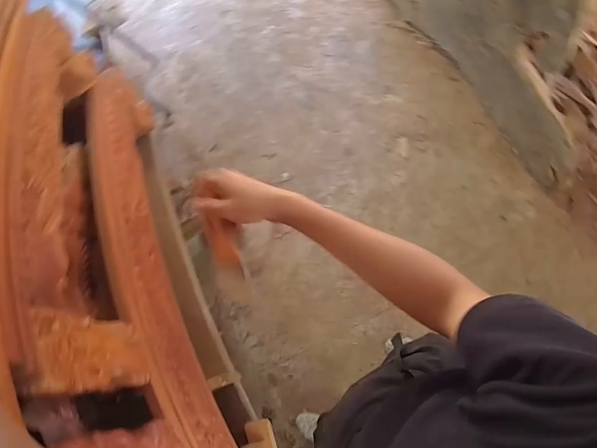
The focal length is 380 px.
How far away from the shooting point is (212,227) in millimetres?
548

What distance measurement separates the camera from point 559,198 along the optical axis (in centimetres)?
158.5

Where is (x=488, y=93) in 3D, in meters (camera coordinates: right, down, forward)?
(0.952, -0.651, 1.638)

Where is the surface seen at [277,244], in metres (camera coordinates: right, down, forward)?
(-0.106, 0.103, 1.871)

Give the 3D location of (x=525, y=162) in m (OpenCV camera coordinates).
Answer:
(1.147, -0.295, 1.641)

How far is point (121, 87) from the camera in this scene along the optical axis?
1.312 m

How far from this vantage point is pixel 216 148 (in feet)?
6.764

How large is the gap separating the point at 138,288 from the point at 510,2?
1.672 m

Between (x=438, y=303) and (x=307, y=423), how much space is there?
1288 mm

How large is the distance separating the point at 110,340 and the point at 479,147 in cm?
183.9

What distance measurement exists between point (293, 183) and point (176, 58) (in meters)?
1.463

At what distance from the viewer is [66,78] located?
0.941m

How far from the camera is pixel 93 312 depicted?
35.38 inches

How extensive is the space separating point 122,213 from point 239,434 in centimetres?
74.4

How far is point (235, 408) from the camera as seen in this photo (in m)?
1.129

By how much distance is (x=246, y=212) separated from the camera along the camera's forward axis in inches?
19.41

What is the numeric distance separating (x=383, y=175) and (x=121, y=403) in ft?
5.199

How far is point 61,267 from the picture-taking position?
67.1 cm
